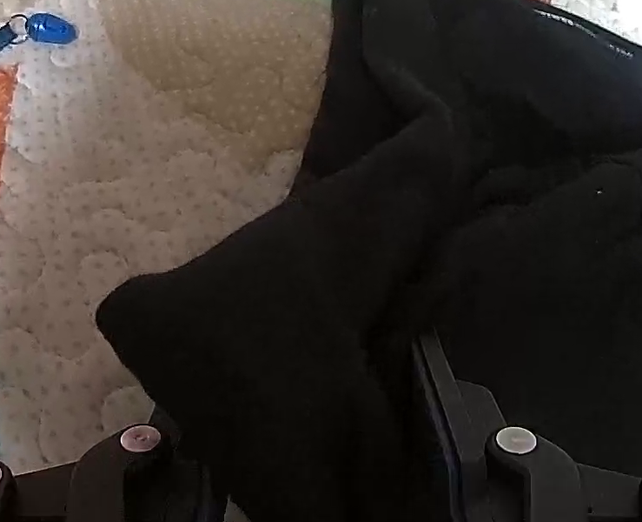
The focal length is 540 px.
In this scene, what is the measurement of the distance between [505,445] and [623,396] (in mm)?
101

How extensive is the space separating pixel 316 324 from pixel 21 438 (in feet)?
0.250

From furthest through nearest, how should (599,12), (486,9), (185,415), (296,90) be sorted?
(599,12), (486,9), (296,90), (185,415)

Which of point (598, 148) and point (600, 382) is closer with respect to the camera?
point (600, 382)

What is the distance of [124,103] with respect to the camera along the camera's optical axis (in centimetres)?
16.4

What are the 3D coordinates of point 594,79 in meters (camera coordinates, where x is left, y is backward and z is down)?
(-0.126, -0.213, -0.081)

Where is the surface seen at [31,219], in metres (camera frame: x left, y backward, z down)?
(0.081, -0.135, -0.010)

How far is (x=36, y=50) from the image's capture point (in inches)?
6.42

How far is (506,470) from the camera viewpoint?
0.241ft

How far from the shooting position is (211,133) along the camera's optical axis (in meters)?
0.169

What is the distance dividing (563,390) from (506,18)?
6.85 inches

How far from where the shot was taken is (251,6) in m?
0.207

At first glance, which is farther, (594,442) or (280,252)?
(594,442)

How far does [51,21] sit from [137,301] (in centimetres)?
13.4

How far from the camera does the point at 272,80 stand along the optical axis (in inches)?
7.42

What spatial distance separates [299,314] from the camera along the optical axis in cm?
10.8

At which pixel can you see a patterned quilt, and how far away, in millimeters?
(175, 130), 165 millimeters

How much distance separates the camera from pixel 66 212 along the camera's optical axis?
0.140 meters
